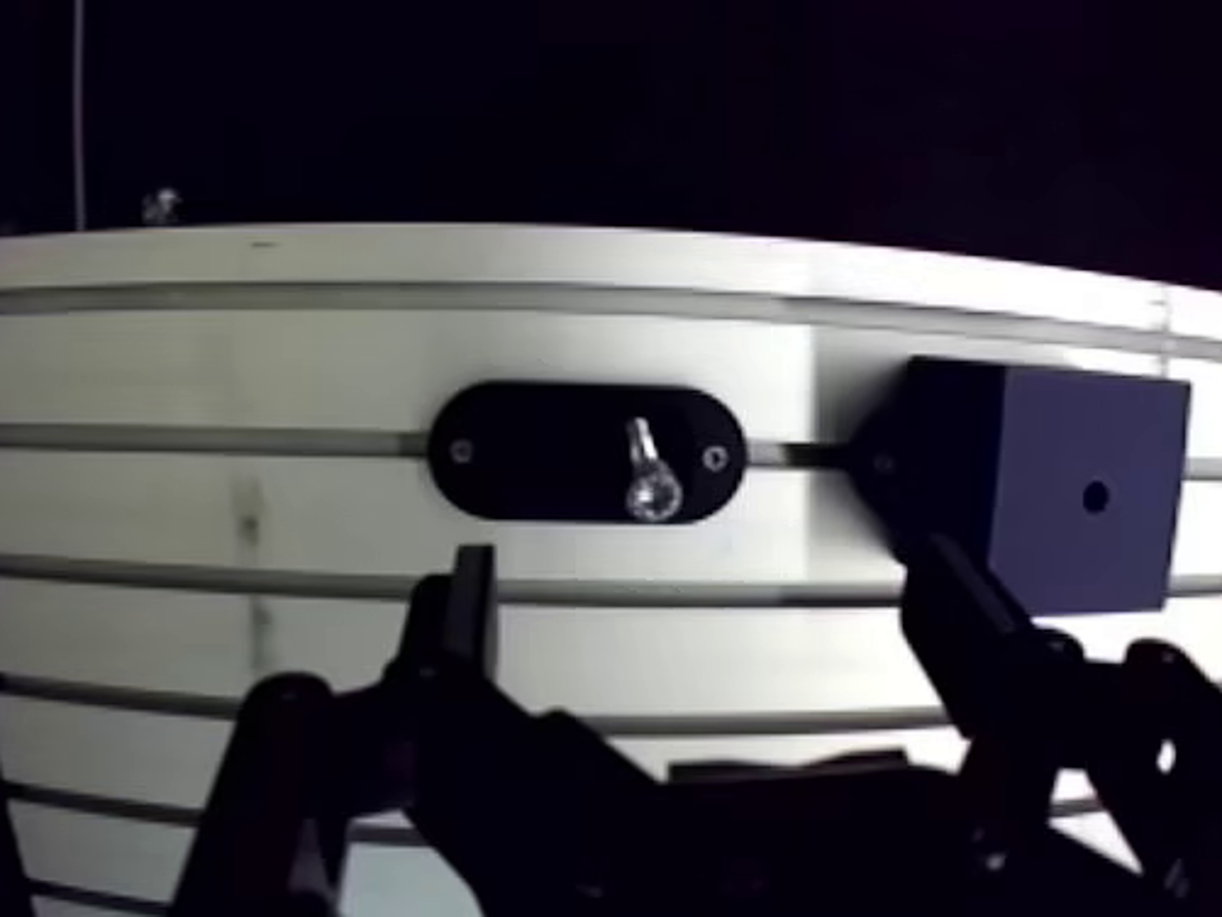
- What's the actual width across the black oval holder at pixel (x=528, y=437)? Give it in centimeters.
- approx. 4.3 cm
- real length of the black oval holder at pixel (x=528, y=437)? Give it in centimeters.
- approx. 10.5 cm
